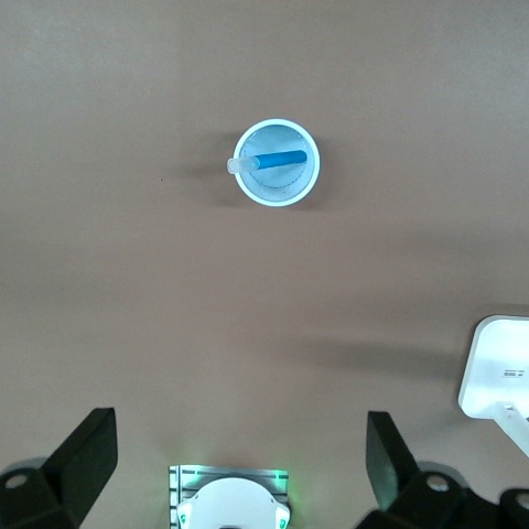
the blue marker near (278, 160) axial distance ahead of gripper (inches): 13.3
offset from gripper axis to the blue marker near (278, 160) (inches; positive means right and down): (0.8, -5.6)
